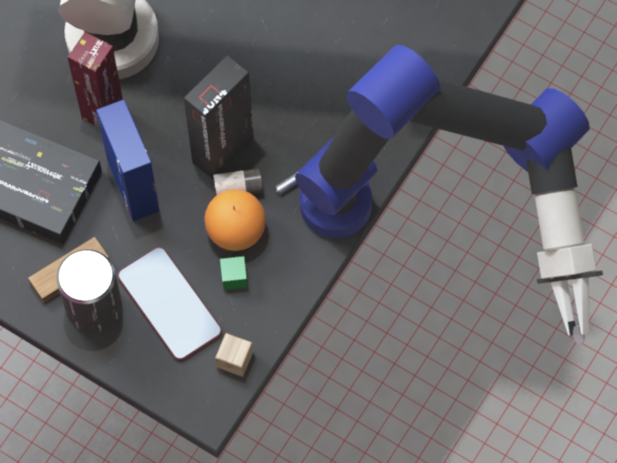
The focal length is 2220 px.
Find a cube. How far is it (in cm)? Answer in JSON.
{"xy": [234, 273], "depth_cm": 287.9}
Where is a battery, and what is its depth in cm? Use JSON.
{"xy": [239, 181], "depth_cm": 292.8}
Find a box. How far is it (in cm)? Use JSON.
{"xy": [219, 116], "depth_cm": 282.7}
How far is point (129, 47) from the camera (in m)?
3.004
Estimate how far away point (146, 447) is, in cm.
362.7
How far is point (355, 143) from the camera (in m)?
2.631
